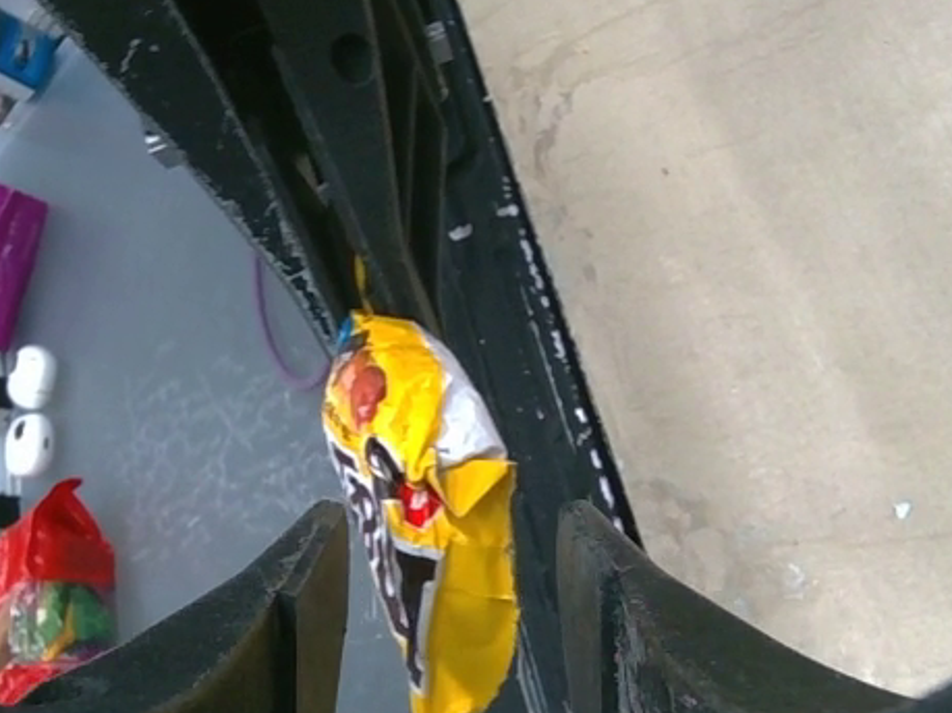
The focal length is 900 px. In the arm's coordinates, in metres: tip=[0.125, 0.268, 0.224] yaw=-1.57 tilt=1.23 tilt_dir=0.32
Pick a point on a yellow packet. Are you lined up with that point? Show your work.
Yellow packet: pixel (417, 454)
Going straight down, the gripper lands at: (453, 514)
Error right in the image ≈ -0.001 m
Error up in the image ≈ 0.009 m
Image right, in the arm's axes = (cos(yaw), sin(yaw)) = (cos(-1.57), sin(-1.57)) = (0.001, -1.000)
Image up, in the arm's axes = (-sin(yaw), cos(yaw)) = (1.000, 0.001)
Move = error right × image right + error up × image up = -0.001 × (0.001, -1.000) + 0.009 × (1.000, 0.001) = (0.009, 0.001) m
New position = tip + move = (0.125, 0.268) + (0.009, 0.001) = (0.134, 0.269) m
Length of the move = √(0.009² + 0.001²) = 0.009 m
Lined up (within 0.02 m)? 0.009 < 0.02, so yes
